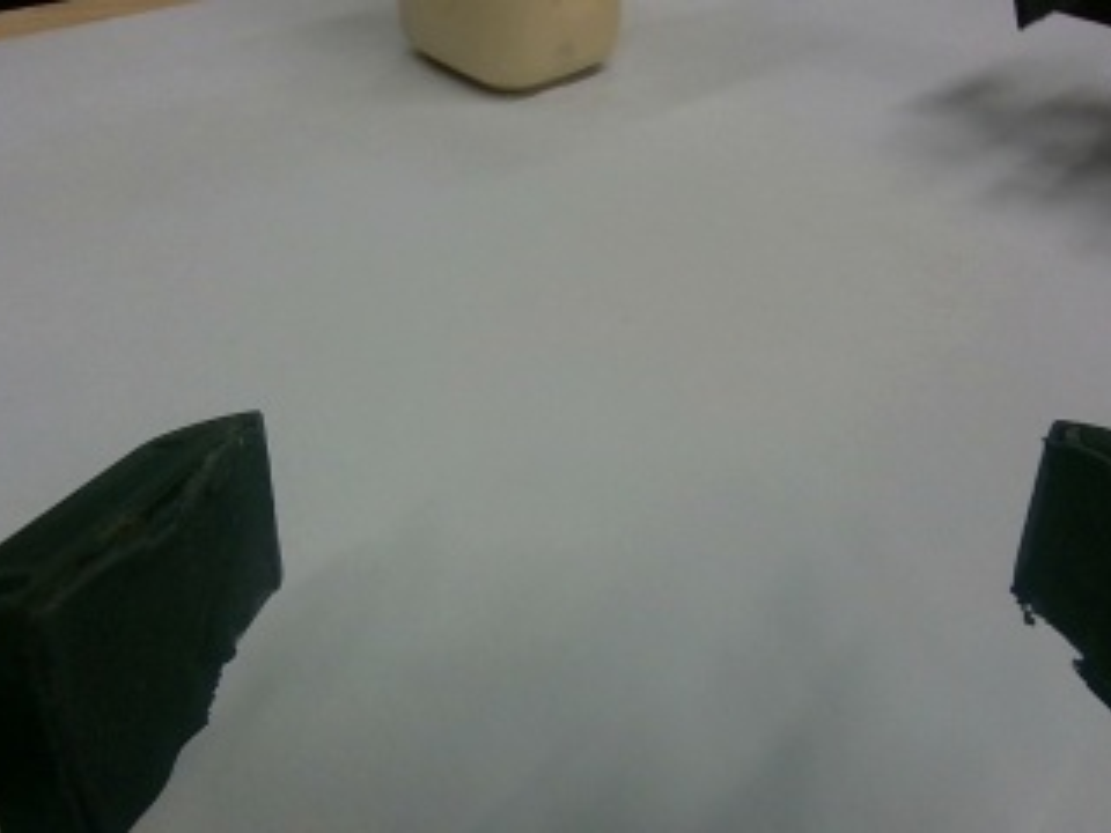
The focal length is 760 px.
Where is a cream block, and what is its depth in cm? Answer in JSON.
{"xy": [519, 43], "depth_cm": 31.5}
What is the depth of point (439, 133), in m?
0.306
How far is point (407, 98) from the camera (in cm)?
32.8
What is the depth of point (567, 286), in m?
0.241
